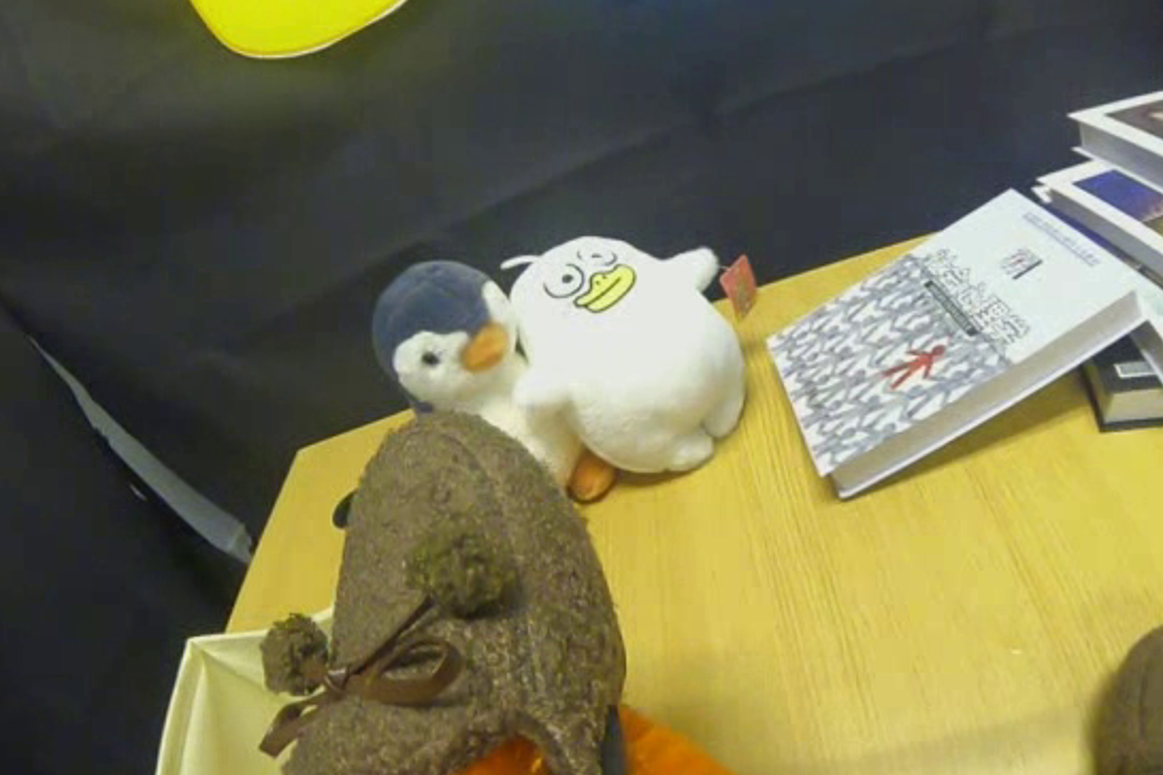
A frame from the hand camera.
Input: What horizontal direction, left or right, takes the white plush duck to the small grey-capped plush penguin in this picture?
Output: left
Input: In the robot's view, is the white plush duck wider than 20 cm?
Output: No
